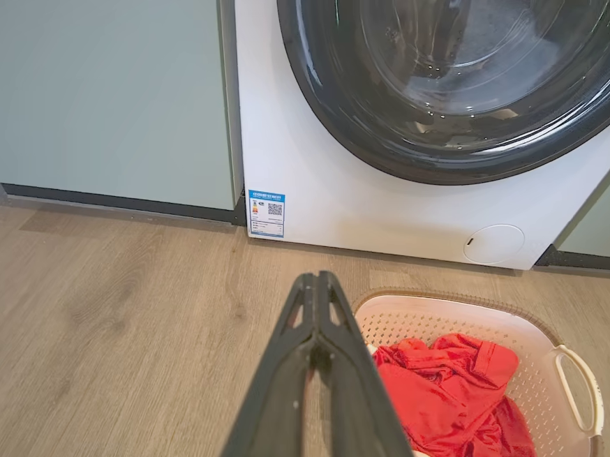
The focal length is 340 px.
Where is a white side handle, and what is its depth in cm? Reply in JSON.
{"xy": [564, 352], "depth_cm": 42.9}
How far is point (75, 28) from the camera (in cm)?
45.0
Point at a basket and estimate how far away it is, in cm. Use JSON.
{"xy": [400, 314], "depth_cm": 51.1}
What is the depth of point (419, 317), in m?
0.515
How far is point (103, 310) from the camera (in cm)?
58.5
